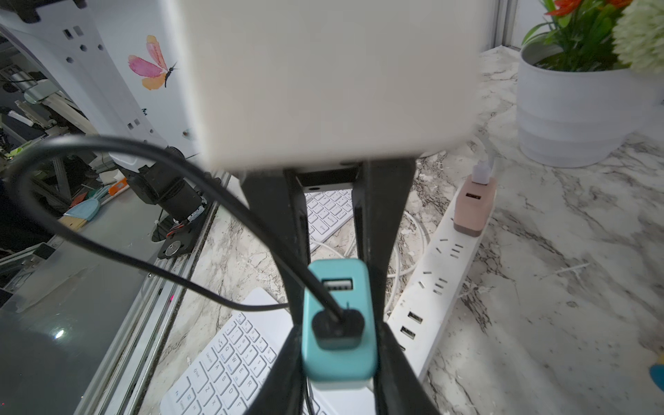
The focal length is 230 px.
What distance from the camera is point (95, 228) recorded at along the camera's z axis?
0.62 m

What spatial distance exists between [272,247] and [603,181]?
37.8 centimetres

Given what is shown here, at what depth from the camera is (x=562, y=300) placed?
20.3cm

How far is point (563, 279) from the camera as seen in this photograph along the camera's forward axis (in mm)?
213

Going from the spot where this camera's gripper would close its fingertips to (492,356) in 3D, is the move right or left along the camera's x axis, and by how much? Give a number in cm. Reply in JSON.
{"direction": "right", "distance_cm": 13.3}

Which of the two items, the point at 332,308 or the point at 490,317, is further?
the point at 490,317

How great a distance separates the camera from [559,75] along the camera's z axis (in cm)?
22.2

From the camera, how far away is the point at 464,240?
242 mm

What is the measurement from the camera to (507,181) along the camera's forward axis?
302mm

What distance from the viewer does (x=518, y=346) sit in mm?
193

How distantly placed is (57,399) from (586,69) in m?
0.73

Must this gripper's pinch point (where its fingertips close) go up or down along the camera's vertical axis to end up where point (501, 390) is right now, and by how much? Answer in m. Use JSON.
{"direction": "down", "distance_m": 0.083}

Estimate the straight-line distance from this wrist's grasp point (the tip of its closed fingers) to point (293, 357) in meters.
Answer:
0.03

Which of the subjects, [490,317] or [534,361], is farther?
[490,317]

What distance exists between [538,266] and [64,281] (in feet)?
2.70

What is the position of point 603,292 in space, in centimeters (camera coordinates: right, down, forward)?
(23.1, 6.9, 19.8)

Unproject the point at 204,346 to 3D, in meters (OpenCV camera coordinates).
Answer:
(-0.160, 0.163, 0.288)

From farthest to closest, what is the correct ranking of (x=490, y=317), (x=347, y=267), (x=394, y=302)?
(x=394, y=302) → (x=490, y=317) → (x=347, y=267)

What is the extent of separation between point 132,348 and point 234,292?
0.508 feet

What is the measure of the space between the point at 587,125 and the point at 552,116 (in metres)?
0.03

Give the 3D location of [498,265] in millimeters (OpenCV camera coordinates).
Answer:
(170, 57, 239)

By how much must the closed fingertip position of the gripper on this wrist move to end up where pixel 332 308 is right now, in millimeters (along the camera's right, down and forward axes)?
(-1, -21, -23)

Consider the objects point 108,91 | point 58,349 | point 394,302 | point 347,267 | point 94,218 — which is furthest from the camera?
point 94,218

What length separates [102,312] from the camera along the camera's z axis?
1.283ft

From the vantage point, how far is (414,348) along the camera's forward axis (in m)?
0.19

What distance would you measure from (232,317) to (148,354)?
125mm

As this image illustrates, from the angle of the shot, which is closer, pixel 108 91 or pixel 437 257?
pixel 437 257
